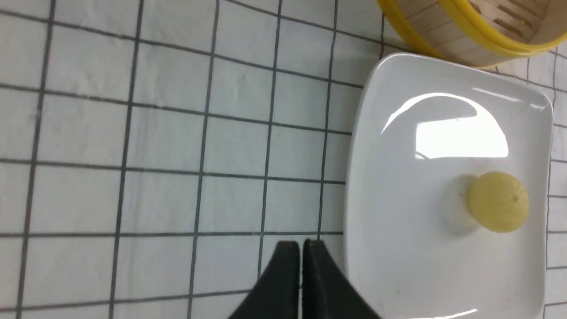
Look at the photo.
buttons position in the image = Not in the image.
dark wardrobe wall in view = False.
the plate at (399,265) z-depth = 13.2 inches.
